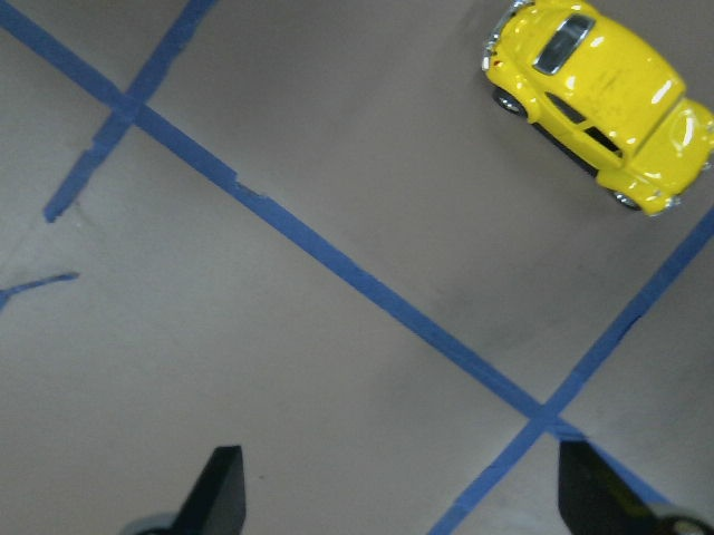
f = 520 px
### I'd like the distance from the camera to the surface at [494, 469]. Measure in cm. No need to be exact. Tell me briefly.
The surface at [494, 469] is at a depth of 27 cm.

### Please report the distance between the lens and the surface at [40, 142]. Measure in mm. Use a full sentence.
In camera coordinates, the surface at [40, 142] has a depth of 232 mm.

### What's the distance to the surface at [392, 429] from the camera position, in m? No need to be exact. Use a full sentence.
The estimated depth of the surface at [392, 429] from the camera is 0.26 m.

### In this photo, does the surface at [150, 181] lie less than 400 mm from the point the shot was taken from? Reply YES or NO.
YES

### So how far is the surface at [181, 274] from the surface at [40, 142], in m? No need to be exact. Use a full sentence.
In the real scene, the surface at [181, 274] and the surface at [40, 142] are separated by 0.08 m, point to point.

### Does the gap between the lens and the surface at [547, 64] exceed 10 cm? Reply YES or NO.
YES

